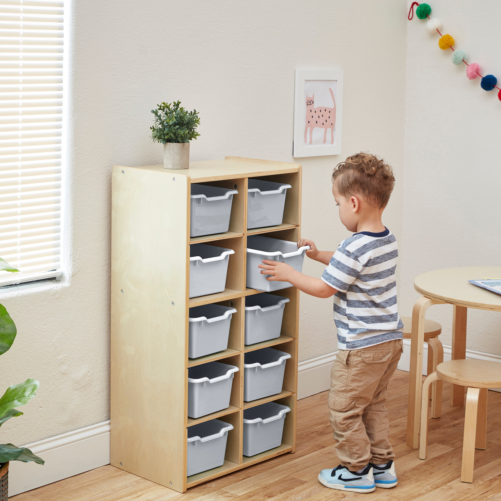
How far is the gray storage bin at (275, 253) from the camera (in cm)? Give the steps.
Endpoints: (246, 247), (309, 247)
Actual span ≈ 21.5 cm
Span in the image = 309 - 246 = 63 px
Focal length ≈ 740 px
Distance = focal length * actual span / span in the image = 740 * 21.5 / 63 = 252.5 cm
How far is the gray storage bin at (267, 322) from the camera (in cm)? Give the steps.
Endpoints: (264, 292), (264, 341)
Actual span ≈ 17.4 cm
Span in the image = 341 - 292 = 49 px
Distance = focal length * actual span / span in the image = 740 * 17.4 / 49 = 262.8 cm
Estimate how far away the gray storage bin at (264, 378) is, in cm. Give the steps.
Endpoints: (267, 347), (267, 396)
Actual span ≈ 17.8 cm
Span in the image = 396 - 347 = 49 px
Distance = focal length * actual span / span in the image = 740 * 17.8 / 49 = 268.8 cm
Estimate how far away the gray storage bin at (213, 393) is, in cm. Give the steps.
Endpoints: (213, 361), (213, 412)
Actual span ≈ 17.2 cm
Span in the image = 412 - 361 = 51 px
Distance = focal length * actual span / span in the image = 740 * 17.2 / 51 = 249.6 cm
